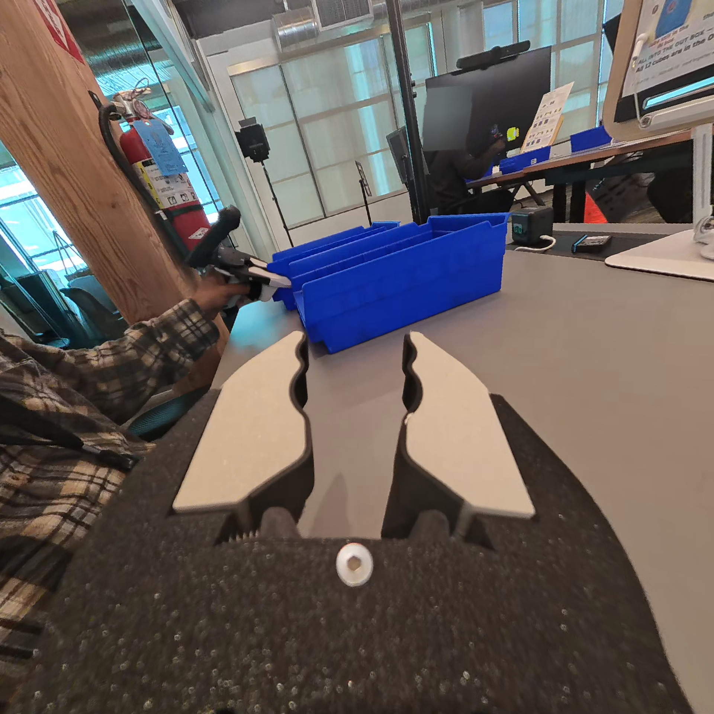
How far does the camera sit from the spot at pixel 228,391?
approximately 9.1 cm
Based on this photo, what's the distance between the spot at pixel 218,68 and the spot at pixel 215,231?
approximately 521.9 cm
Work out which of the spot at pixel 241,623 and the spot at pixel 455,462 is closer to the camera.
the spot at pixel 241,623
